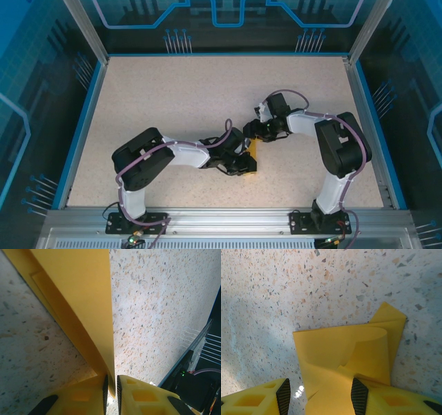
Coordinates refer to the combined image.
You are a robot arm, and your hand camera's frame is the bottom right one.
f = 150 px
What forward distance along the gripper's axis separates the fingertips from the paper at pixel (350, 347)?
0.2 inches ahead.
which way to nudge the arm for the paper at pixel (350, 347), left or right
Confirmed: right.
